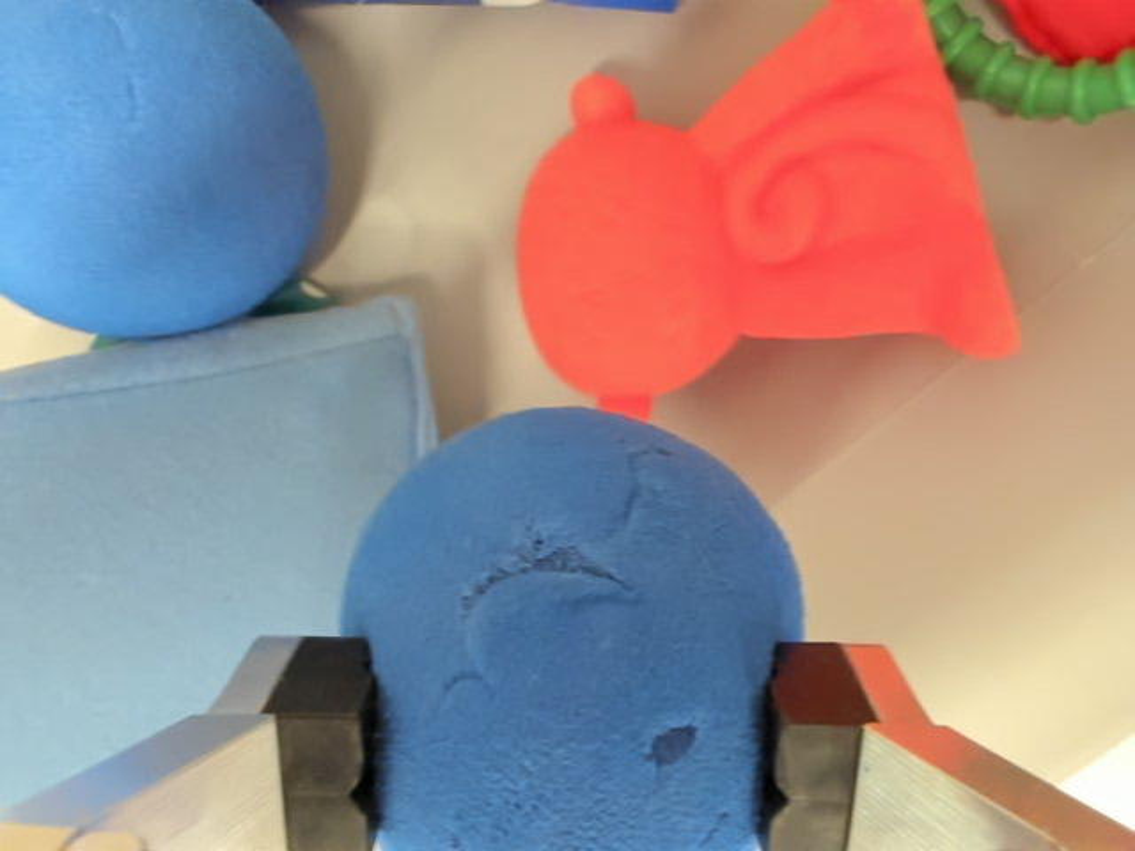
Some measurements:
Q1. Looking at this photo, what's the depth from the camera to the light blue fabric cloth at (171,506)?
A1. 14.4 cm.

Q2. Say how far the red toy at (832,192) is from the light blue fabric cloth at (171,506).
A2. 11.6 cm.

